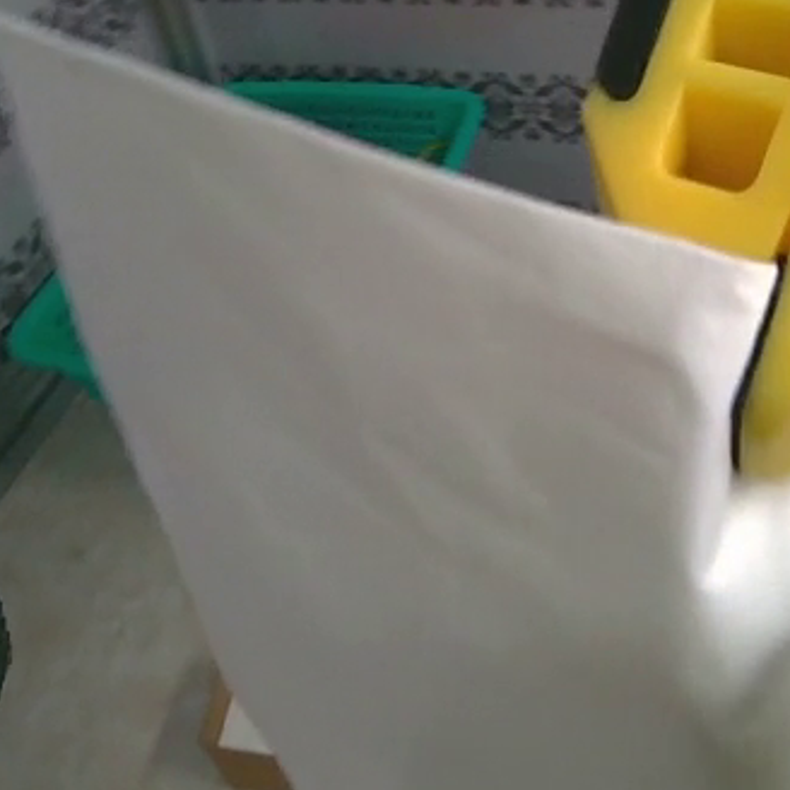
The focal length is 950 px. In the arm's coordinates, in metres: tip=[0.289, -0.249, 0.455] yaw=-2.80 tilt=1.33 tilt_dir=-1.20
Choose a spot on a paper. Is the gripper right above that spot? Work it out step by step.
Paper: pixel (422, 398)
Where the gripper would land: (504, 781)
Gap right in the image ~ -0.004 m
Gap up in the image ~ 0.022 m
Image right, in the arm's axes = (cos(yaw), sin(yaw)) = (cos(-2.80), sin(-2.80)) = (-0.942, -0.335)
Image up, in the arm's axes = (-sin(yaw), cos(yaw)) = (0.335, -0.942)
Move = gap right * image right + gap up * image up = -0.004 * (-0.942, -0.335) + 0.022 * (0.335, -0.942) = (0.011, -0.019) m
Goal = tip + move = (0.289, -0.249) + (0.011, -0.019) = (0.300, -0.268) m
Distance to move = sqrt(0.011**2 + (-0.019)**2) = 0.022 m
Lined up (within 0.02 m)? 0.022 >= 0.02, so no
